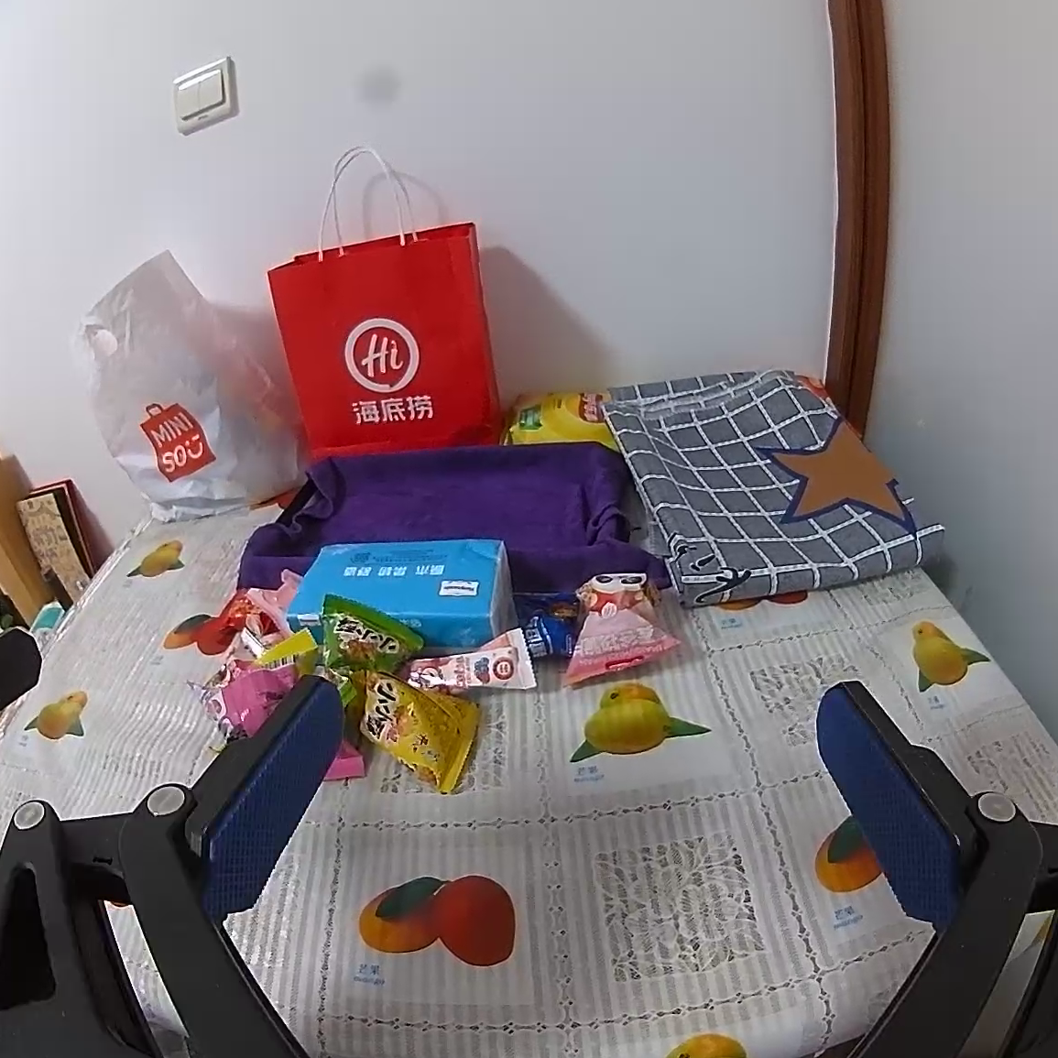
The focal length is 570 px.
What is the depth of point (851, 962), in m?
0.193
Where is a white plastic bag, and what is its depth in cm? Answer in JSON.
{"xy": [193, 420], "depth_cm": 52.9}
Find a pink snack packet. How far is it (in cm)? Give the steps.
Pixel: (621, 635)
Edge pixels: (595, 577), (624, 668)
Size in pixels = √((624 - 595)² + (668 - 577)²) = 96 px
Actual size ≈ 6.5 cm
Depth = focal length · actual size / size in pixels = 570 · 6.5 / 96 = 38.6 cm
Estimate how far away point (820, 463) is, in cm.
54.9
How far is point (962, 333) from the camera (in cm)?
47.7
